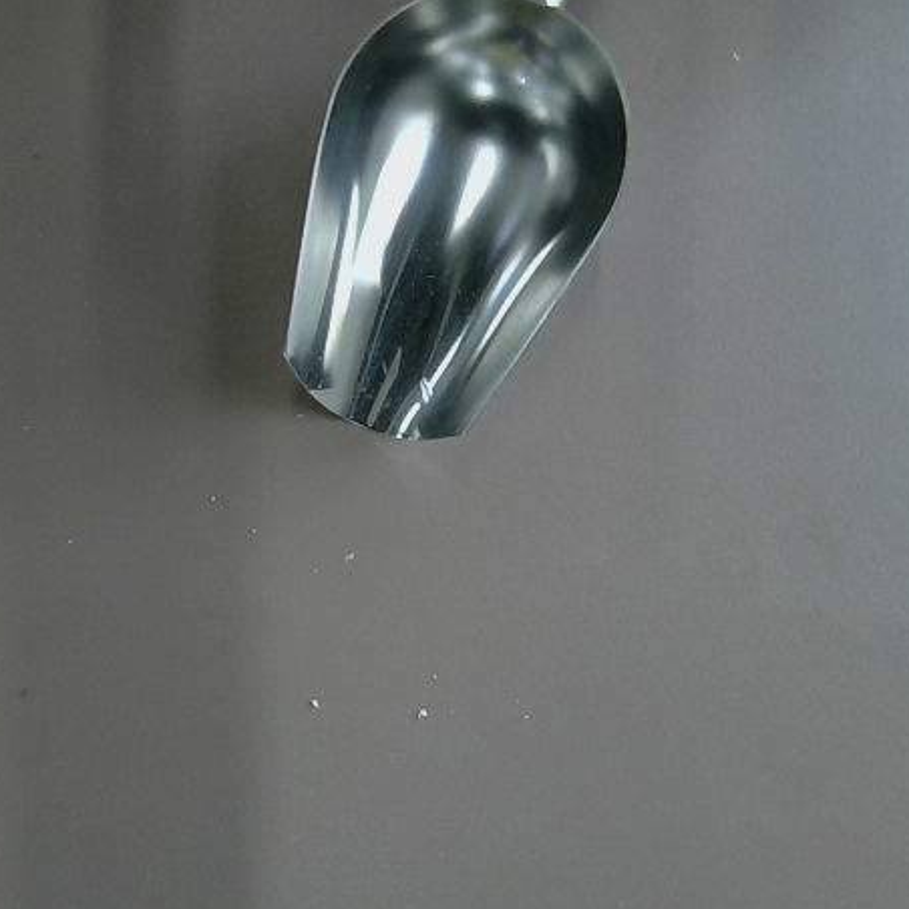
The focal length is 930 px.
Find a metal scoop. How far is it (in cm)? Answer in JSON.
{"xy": [473, 149], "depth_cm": 30.8}
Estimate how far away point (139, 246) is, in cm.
33.3
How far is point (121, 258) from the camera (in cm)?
33.3
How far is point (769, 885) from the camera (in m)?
0.342
